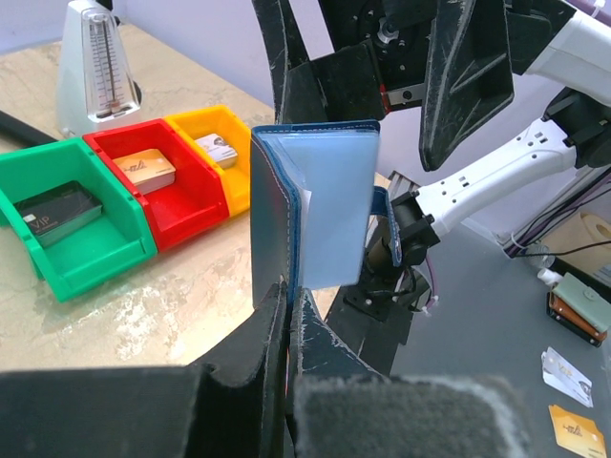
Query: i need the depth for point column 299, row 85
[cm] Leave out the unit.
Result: 22.8
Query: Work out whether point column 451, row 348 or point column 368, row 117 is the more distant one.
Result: point column 451, row 348
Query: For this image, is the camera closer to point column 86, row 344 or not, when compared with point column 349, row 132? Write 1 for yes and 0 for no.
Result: 0
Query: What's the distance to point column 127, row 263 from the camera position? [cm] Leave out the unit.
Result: 44.6
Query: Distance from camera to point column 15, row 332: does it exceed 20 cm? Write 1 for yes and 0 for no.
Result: 1
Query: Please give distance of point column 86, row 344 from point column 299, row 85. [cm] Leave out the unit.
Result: 36.6
